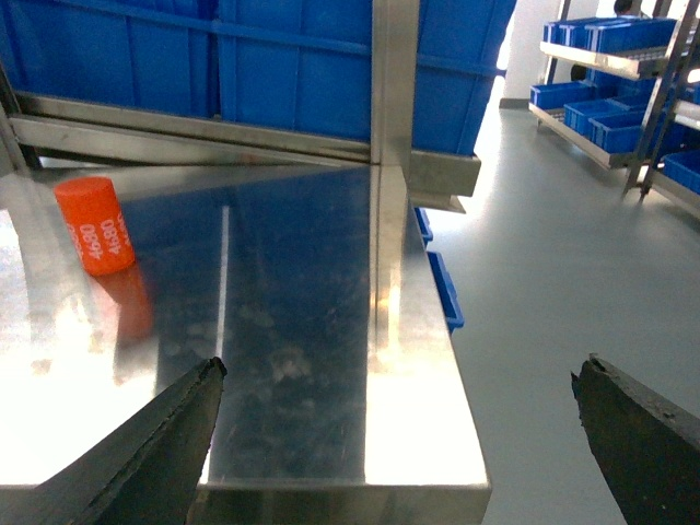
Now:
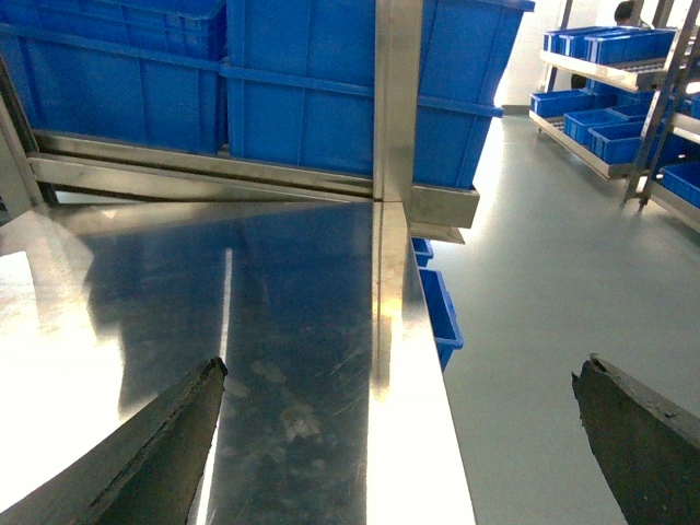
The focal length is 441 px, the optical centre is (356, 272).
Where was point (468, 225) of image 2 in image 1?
[469, 194]
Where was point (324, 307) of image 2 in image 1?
[317, 258]
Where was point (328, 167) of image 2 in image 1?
[324, 132]
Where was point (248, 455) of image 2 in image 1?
[231, 395]
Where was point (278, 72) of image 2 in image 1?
[271, 29]
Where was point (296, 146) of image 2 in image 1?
[291, 109]
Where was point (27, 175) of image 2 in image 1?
[8, 136]
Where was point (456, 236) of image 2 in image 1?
[456, 205]
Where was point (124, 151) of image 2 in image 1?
[110, 113]
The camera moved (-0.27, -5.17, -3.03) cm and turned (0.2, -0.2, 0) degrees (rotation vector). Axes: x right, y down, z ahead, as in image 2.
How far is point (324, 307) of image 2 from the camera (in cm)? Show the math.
In image 1: (317, 258)
Lens distortion: small
Corrected for the turn = (317, 258) rotated by (-0.2, 0.2, 0) degrees = (319, 260)
Disparity in y = 260 - 307 = -47 px
Pixels from centre = 260 - 272 = -12 px
Depth = (focal length * move down - pixels from centre * move ahead) / disparity = (441 * (-5.17) - (-12) * (-3.03)) / (-47) = (-2279.97 - 36.36) / (-47) = -2316.33 / (-47) = 49.3 cm
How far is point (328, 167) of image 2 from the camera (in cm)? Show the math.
In image 1: (324, 132)
Lens distortion: small
Corrected for the turn = (324, 132) rotated by (-0.2, 0.2, 0) degrees = (326, 134)
Disparity in y = 134 - 167 = -33 px
Pixels from centre = 134 - 272 = -138 px
Depth = (focal length * move down - pixels from centre * move ahead) / disparity = (441 * (-5.17) - (-138) * (-3.03)) / (-33) = (-2279.97 - 418.14) / (-33) = -2698.11 / (-33) = 81.8 cm
